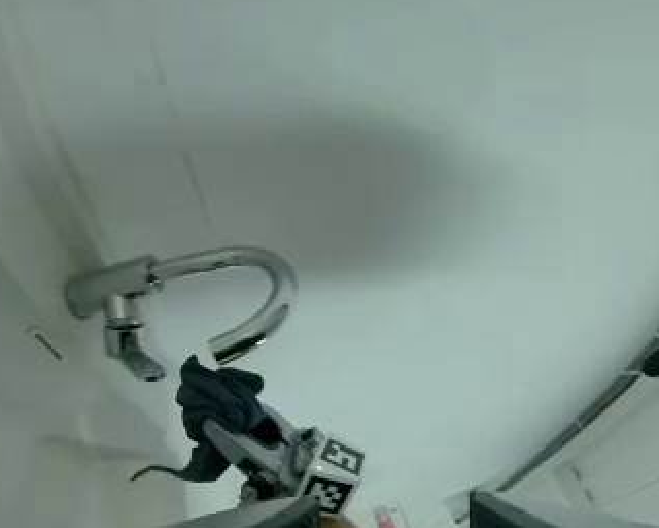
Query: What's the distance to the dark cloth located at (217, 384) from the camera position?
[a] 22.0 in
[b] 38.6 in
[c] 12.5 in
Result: c
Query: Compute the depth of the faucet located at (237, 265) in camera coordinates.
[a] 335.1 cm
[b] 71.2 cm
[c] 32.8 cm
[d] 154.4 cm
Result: c
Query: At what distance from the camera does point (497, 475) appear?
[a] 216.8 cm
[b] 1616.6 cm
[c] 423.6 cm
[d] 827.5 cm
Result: a
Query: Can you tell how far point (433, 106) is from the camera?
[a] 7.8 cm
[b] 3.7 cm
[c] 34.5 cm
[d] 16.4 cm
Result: c
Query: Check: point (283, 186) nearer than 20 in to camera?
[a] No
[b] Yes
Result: b
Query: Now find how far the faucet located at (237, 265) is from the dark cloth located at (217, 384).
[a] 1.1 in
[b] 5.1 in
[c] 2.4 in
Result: b
